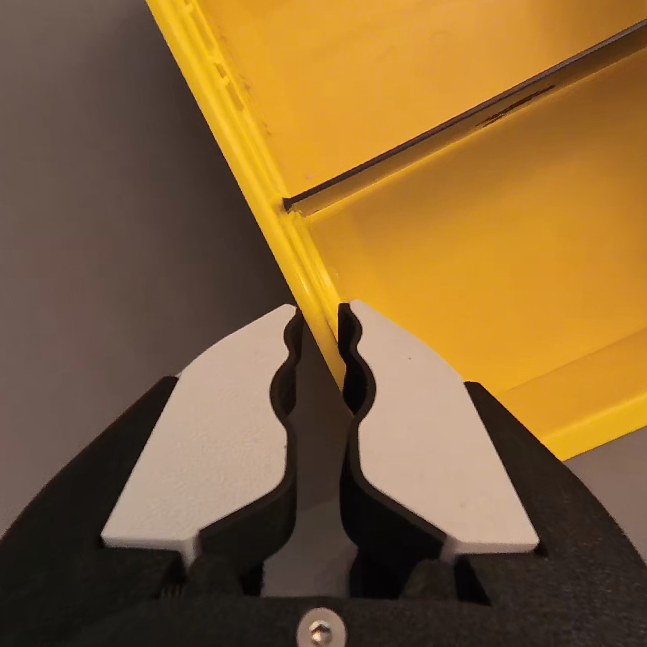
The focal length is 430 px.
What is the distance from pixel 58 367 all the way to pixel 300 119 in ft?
0.601

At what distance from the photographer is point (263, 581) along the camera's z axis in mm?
255

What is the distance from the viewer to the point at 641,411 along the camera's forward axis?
0.607ft

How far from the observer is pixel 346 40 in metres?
0.207

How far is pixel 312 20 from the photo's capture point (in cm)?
20.5

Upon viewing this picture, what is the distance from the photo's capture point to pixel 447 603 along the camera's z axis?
0.052 m

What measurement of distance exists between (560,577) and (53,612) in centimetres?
6.7

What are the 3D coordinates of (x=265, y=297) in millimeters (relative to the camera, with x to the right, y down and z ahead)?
(-31, -13, 227)

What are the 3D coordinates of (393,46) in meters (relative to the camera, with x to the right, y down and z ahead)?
(0.033, -0.131, 0.207)

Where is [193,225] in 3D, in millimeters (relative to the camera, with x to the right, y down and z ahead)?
(-67, -50, 221)

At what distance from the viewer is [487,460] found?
0.075 m

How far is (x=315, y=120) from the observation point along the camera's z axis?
8.35 inches

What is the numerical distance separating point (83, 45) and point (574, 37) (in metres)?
0.233

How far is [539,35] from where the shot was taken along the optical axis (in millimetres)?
205

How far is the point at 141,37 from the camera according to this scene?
0.208 metres
